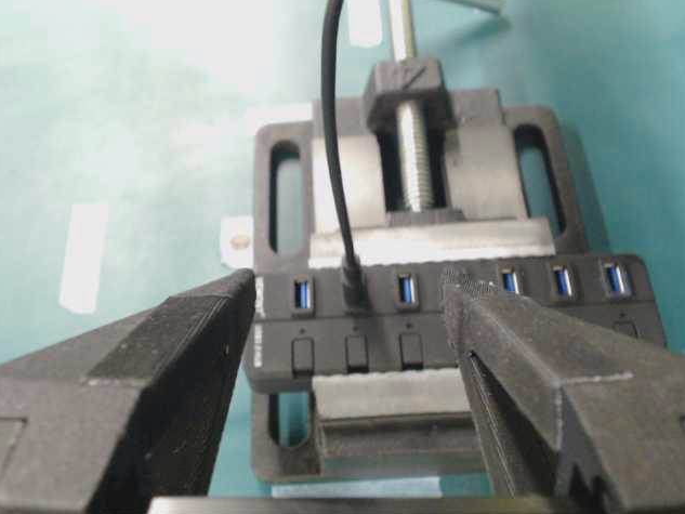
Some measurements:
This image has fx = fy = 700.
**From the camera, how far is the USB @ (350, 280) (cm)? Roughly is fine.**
26 centimetres

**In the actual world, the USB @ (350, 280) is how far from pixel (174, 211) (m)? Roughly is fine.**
0.15 metres

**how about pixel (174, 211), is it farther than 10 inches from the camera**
Yes

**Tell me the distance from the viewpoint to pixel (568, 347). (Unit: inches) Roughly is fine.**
4 inches

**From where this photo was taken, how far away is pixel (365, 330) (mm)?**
273 millimetres

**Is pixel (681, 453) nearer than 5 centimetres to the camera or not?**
No

